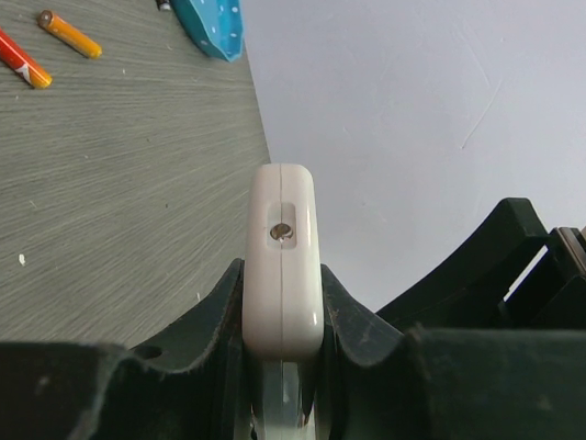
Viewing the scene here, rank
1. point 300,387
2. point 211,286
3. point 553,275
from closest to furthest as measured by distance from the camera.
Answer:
point 300,387, point 553,275, point 211,286

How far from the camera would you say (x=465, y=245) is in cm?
17.7

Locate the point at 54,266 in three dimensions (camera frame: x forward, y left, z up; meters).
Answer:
(0.226, 0.126, -0.024)

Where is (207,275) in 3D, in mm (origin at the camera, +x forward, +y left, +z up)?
(406, 80, -53)

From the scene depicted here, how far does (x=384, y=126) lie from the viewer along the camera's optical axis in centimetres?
69.6

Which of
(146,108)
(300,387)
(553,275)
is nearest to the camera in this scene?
(300,387)

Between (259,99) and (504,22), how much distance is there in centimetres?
38.7

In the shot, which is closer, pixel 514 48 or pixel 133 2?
pixel 133 2

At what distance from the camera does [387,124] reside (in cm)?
69.5

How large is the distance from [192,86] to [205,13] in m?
0.11

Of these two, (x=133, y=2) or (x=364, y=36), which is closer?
(x=133, y=2)

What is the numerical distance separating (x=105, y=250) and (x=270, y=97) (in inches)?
19.36

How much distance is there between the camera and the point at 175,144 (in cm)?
38.2

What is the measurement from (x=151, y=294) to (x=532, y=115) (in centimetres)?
62.9

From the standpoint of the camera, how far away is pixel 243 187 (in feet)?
1.79

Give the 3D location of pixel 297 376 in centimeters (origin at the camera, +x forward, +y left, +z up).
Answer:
(9.5, -0.1, -3.5)

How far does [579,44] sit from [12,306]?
0.76m

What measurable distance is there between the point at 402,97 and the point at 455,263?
555mm

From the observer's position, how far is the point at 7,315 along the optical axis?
19.4 cm

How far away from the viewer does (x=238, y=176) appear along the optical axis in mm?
538

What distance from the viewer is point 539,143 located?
0.67m

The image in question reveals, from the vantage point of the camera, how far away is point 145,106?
0.34 meters

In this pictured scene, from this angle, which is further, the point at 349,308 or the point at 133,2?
the point at 133,2
